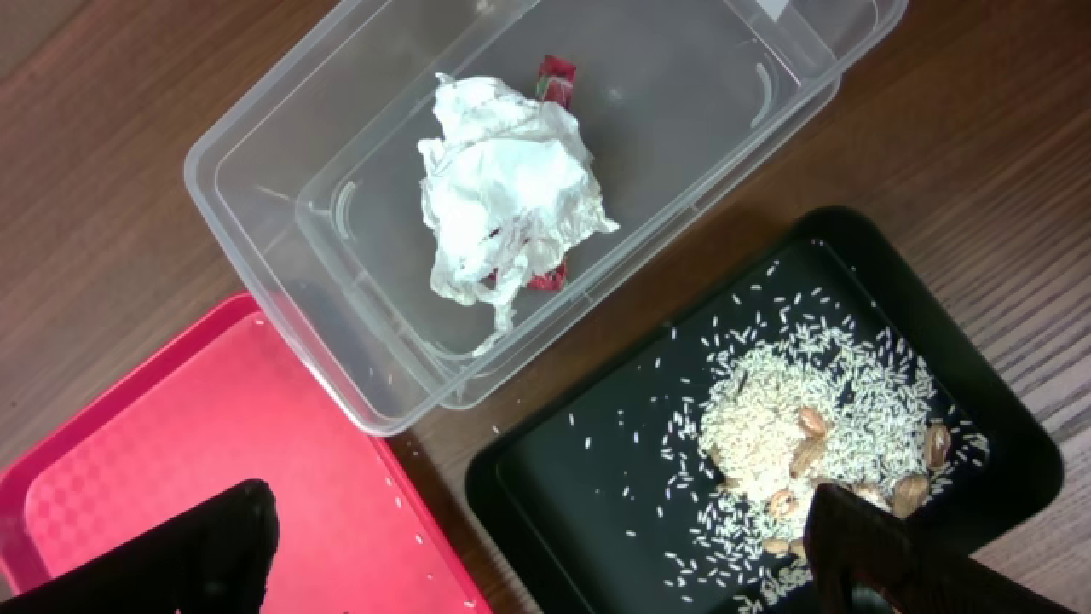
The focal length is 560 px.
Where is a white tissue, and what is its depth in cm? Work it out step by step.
Position in the image: (508, 185)
Edges: (428, 226), (588, 166)
Apparent size = √((588 − 428)² + (226 − 166)²) = 171 px
True size ≈ 9.9 cm
Distance = focal length × true size / apparent size = 560 × 9.9 / 171 = 32.4 cm
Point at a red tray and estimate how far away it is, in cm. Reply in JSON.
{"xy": [222, 417], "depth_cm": 38.7}
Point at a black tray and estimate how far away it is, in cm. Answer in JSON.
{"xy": [554, 512], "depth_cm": 35.0}
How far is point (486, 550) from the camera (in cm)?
35.6
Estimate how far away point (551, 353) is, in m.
0.355
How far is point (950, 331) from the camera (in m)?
0.291
